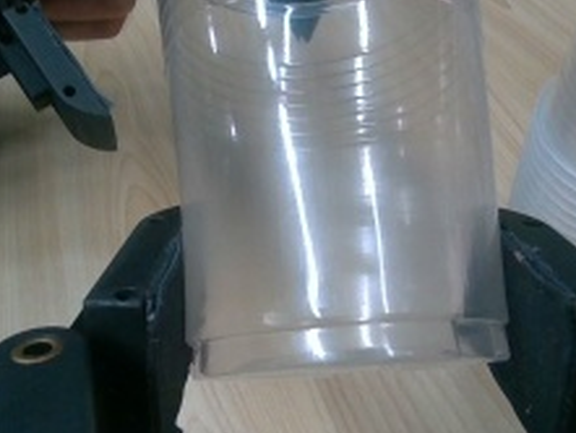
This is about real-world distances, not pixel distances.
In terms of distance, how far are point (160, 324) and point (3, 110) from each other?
38.0cm

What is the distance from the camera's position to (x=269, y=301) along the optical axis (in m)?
0.08

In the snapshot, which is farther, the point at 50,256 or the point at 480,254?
the point at 50,256

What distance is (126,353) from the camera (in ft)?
0.23

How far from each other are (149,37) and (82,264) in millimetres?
205

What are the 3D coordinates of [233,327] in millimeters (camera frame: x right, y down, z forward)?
(-8, 15, 79)

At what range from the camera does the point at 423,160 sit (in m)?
0.08

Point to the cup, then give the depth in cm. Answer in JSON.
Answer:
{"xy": [329, 147], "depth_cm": 7.7}

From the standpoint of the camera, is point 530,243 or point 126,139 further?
point 126,139

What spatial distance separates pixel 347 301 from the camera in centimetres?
7.5

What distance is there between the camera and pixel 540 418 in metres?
0.08

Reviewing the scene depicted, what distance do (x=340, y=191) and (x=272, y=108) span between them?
1.5 centimetres

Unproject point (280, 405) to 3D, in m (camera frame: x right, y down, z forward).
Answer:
(-0.003, 0.080, 0.237)

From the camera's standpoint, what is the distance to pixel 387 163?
77 millimetres

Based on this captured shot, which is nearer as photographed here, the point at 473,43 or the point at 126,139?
the point at 473,43

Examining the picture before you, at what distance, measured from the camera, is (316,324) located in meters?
0.07

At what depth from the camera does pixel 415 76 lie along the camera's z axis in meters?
0.08

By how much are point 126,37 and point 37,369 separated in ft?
1.35
